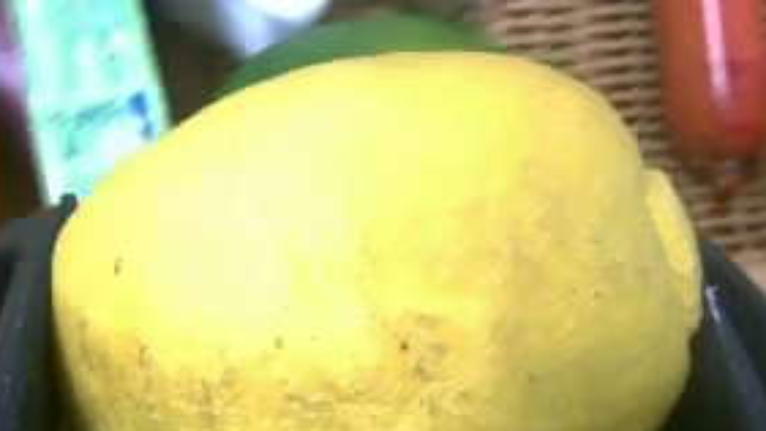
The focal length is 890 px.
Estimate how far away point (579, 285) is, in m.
0.08
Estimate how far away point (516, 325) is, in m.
0.08
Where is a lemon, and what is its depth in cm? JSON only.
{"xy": [377, 274], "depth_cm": 8.1}
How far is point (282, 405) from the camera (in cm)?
8.4
